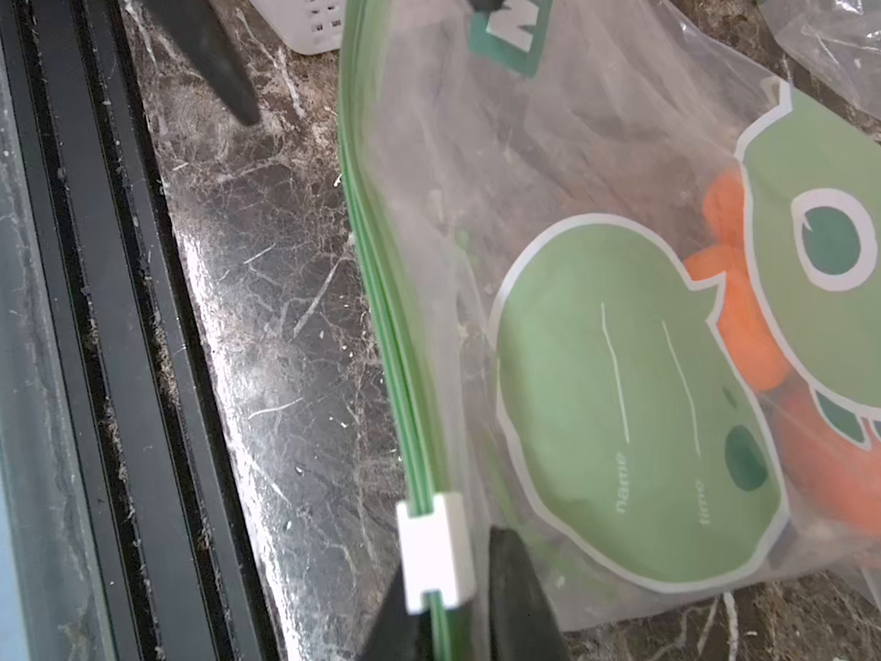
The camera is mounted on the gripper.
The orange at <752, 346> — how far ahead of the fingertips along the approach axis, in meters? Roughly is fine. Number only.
0.10
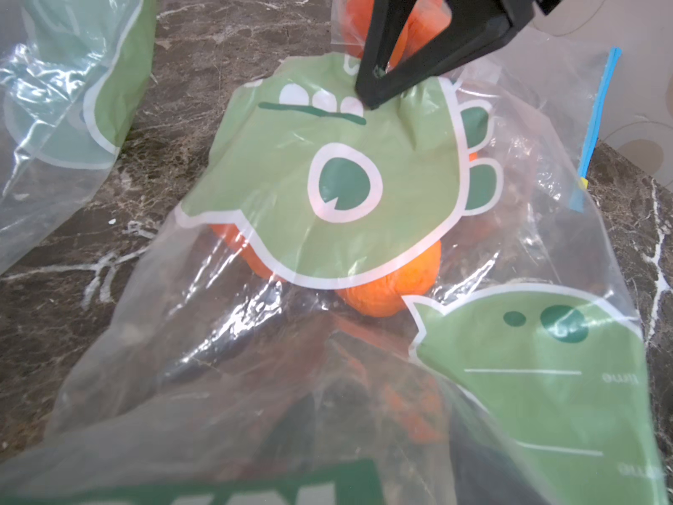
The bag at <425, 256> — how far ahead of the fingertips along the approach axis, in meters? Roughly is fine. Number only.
0.07
